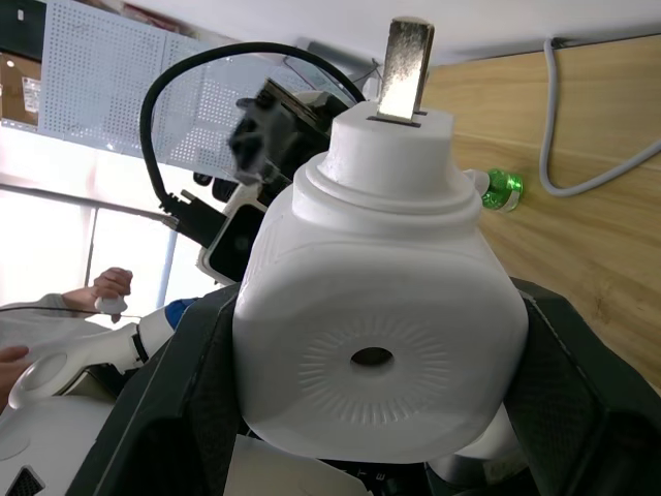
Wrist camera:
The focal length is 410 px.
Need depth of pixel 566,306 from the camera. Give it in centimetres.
7.7
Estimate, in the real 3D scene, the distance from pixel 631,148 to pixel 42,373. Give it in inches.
20.7
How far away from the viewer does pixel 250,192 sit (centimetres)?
20.7
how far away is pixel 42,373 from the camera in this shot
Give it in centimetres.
33.1
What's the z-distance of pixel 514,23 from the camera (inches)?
17.0
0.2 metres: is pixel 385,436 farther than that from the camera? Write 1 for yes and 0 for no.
0
